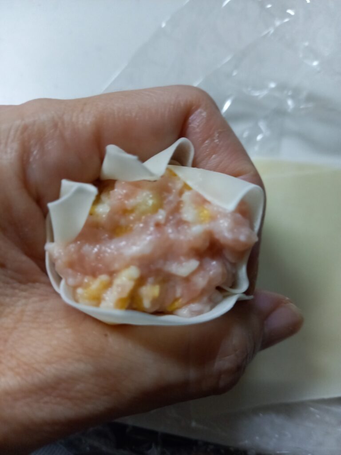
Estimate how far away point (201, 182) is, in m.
0.090
